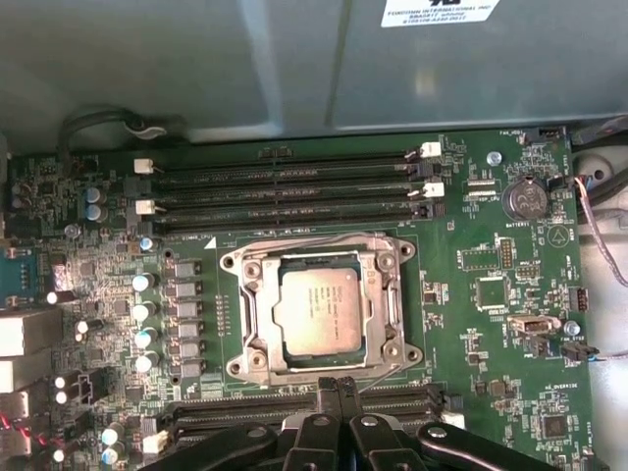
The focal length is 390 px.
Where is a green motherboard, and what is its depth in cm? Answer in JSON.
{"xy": [463, 218], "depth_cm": 20.8}
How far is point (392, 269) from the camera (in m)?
0.200
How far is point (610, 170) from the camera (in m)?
0.225
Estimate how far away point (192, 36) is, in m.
0.116
